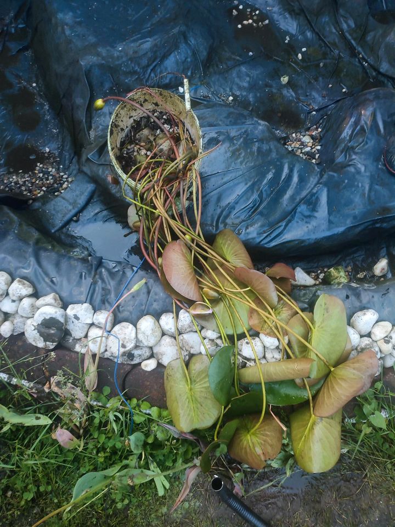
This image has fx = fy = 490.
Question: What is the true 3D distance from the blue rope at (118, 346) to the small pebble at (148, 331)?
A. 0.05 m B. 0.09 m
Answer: B. 0.09 m

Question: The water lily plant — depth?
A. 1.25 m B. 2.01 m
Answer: A. 1.25 m

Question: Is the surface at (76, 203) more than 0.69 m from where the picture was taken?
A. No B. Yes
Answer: B. Yes

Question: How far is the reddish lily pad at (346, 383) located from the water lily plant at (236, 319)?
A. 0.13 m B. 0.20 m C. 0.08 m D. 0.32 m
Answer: D. 0.32 m

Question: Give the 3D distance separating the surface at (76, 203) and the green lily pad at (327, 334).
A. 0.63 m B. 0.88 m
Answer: B. 0.88 m

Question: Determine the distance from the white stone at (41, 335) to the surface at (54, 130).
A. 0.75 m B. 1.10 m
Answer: A. 0.75 m

